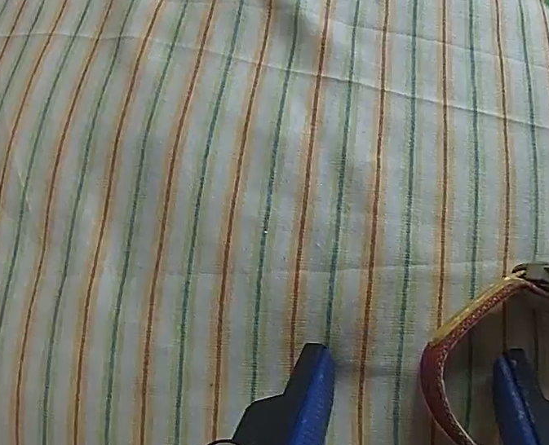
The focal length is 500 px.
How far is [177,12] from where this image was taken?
0.486ft

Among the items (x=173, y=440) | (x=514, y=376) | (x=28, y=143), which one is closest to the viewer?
(x=514, y=376)

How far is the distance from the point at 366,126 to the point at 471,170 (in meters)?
0.03

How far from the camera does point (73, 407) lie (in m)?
0.12

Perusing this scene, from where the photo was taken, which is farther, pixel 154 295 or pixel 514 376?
pixel 154 295

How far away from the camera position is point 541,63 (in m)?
0.14

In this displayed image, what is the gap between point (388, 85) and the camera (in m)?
0.14

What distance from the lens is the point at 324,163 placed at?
13.2 cm

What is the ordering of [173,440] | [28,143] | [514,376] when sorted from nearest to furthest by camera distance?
1. [514,376]
2. [173,440]
3. [28,143]

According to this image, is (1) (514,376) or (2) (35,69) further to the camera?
(2) (35,69)

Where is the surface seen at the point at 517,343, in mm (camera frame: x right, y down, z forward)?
(62, 32, 117)

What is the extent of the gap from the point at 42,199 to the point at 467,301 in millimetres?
120

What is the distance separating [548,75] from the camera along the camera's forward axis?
0.450 feet

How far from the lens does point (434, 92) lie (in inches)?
5.38

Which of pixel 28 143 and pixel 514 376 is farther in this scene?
pixel 28 143

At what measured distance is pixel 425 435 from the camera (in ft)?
0.37

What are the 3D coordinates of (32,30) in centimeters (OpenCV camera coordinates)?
(-8.7, -6.4, 15.0)

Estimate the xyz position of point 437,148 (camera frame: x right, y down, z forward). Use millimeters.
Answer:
(44, -21, 132)

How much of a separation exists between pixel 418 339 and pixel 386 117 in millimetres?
61

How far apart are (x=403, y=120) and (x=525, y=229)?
0.150 feet

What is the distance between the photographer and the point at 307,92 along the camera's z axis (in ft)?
0.45

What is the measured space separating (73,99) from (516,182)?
0.434 feet

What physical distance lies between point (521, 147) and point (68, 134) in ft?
0.43
